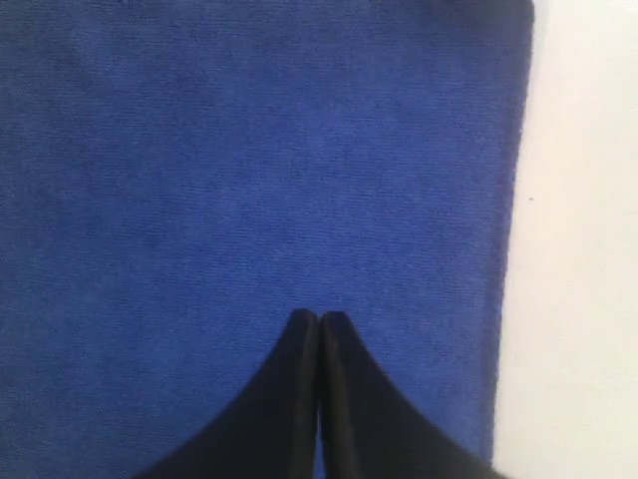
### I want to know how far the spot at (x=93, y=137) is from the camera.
0.178 metres.

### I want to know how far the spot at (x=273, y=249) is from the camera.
0.178 metres.

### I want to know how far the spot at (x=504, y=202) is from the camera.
0.171 metres.

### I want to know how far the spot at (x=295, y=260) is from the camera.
0.178 metres.

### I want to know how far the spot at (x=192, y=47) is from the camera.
0.174 metres.

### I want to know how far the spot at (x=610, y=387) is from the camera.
0.176 metres.

